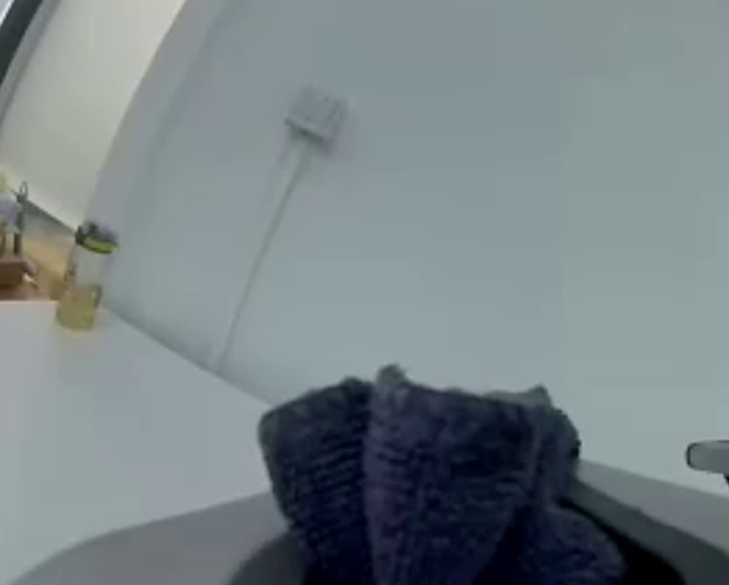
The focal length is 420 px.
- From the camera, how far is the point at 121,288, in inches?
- Approximately 34 inches.
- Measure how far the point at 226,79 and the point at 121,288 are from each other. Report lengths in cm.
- About 46 centimeters.
